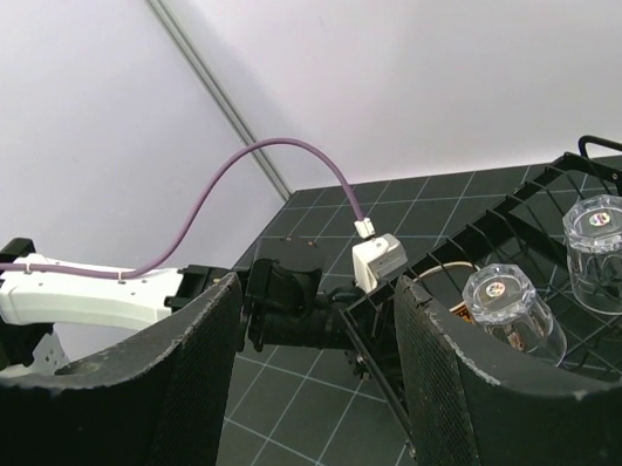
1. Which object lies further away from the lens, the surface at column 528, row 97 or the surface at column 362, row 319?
surface at column 528, row 97
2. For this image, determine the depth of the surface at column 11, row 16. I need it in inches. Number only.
34.2
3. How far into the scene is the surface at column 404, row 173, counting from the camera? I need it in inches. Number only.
41.2
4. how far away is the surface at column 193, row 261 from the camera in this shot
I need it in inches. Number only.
44.5
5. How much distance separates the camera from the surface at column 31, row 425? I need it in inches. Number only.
2.0
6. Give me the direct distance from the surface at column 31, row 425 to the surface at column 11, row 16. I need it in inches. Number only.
42.0
